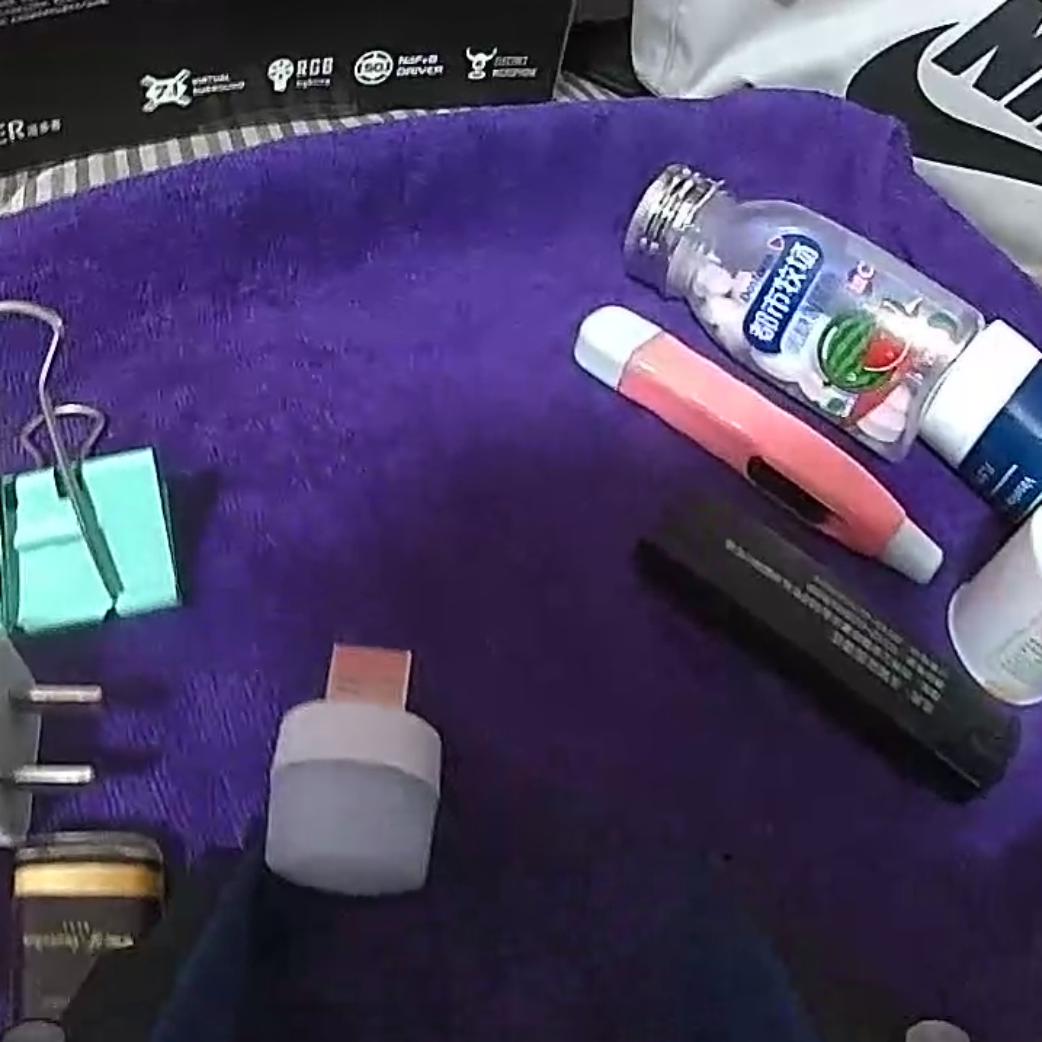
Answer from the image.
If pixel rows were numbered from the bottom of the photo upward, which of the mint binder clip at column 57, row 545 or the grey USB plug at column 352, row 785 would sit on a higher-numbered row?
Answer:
the mint binder clip
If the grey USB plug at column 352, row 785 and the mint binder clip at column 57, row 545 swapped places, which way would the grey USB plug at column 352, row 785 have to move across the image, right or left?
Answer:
left
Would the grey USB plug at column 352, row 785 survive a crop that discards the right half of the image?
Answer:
yes
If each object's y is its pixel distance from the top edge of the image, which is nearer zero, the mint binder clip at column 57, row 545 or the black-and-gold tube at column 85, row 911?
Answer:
the mint binder clip
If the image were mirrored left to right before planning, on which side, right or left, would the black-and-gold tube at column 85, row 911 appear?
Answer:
right
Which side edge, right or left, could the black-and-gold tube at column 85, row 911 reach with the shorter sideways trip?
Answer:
left
